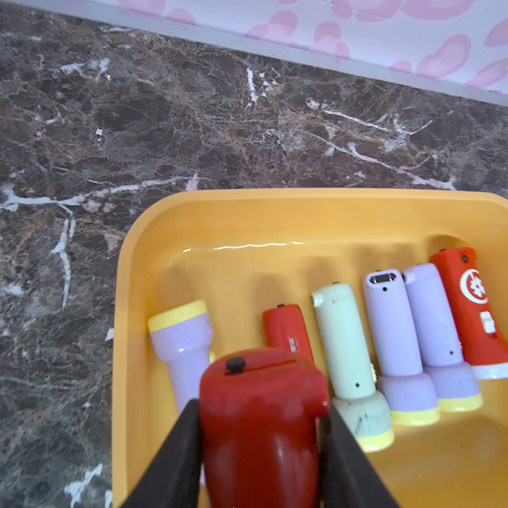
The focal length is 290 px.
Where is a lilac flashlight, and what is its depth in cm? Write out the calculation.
Pixel: (451, 373)
Opposite edges: (419, 347), (457, 333)
Apparent size = √((457 - 419)² + (347 - 333)²) = 40 px
Physical size ≈ 3.5 cm
Distance from the camera = focal length · physical size / apparent size = 290 · 3.5 / 40 = 25.4 cm
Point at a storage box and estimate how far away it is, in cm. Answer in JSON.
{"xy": [239, 249], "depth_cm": 26.5}
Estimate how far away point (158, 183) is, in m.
0.268
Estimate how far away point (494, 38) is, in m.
0.339
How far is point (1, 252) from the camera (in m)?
0.231
